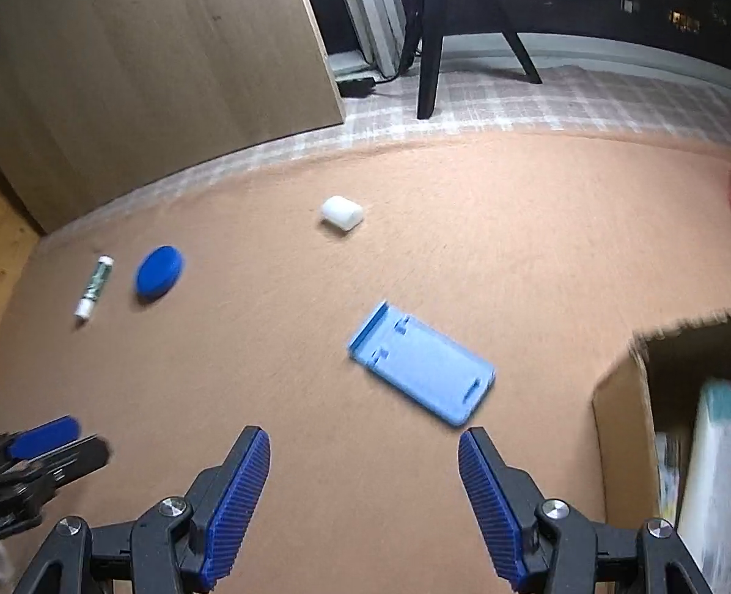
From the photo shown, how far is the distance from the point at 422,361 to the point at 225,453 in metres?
0.13

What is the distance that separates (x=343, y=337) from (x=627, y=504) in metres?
0.17

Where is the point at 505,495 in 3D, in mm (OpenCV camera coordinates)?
(33, 45, 74)

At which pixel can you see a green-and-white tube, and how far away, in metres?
[93, 286], 0.315 metres

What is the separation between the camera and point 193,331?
10.15 inches

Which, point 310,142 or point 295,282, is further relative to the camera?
point 310,142

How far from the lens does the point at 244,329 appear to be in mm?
245

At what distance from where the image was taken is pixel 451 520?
0.507 feet

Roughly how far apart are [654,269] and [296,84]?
1.110 feet

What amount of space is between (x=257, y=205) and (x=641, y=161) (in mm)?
332

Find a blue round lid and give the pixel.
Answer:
[159,272]

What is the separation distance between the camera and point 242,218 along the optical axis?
30.8 cm

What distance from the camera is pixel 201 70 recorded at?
30.7 cm

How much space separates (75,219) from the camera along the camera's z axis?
17.93 inches

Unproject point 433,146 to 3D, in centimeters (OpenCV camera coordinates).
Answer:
(5.6, -12.7, 29.5)

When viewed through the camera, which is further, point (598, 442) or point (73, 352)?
point (73, 352)

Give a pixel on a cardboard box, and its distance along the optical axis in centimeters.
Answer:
(624,395), 12.0 centimeters

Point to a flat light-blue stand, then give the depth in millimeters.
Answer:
[422,371], 194 millimeters

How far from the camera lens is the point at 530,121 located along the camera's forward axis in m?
0.29

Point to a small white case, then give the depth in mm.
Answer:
(341,213), 263 mm

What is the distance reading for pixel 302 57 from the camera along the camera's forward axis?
0.983 ft

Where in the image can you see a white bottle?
[718, 474]

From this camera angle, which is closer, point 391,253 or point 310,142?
point 391,253
